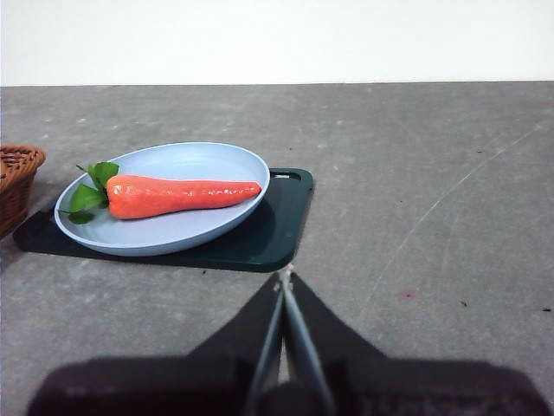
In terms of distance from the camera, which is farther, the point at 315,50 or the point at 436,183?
the point at 315,50

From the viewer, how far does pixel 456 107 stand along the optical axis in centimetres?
59.4

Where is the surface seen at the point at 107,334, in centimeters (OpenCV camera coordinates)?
(-12.2, 8.8, 27.2)

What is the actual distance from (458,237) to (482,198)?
74 mm

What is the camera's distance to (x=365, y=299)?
28.4 centimetres

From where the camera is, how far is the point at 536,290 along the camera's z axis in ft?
0.919

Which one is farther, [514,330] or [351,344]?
[514,330]

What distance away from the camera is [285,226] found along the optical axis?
0.354 metres

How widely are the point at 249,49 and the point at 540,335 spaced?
0.655 m

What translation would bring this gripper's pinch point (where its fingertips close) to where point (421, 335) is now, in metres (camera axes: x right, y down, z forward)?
(0.088, 0.054, 0.132)

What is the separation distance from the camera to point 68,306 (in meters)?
0.297

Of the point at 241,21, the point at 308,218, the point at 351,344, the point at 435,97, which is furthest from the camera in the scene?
the point at 241,21

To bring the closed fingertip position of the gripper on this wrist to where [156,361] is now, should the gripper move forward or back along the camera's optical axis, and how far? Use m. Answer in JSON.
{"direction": "back", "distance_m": 0.066}

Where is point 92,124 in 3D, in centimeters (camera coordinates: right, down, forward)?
(-30.9, -13.3, 63.3)

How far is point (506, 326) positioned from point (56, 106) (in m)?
0.780

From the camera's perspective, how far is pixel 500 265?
11.95 inches

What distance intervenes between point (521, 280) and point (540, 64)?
1.756ft

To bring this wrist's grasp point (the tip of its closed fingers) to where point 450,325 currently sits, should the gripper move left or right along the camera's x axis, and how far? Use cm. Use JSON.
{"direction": "right", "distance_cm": 11.0}

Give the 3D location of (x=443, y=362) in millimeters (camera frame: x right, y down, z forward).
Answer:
(23, 23, 58)

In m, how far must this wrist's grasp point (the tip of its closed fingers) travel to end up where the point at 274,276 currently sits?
0.008

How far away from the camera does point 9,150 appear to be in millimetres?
401

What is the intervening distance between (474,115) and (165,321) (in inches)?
19.65

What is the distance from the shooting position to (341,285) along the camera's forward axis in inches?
11.71

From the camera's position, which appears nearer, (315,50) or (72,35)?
(315,50)

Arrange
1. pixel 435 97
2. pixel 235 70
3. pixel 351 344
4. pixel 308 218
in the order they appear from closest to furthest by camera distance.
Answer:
pixel 351 344 → pixel 308 218 → pixel 435 97 → pixel 235 70

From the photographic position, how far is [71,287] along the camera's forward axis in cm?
31.4

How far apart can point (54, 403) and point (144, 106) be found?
0.708m
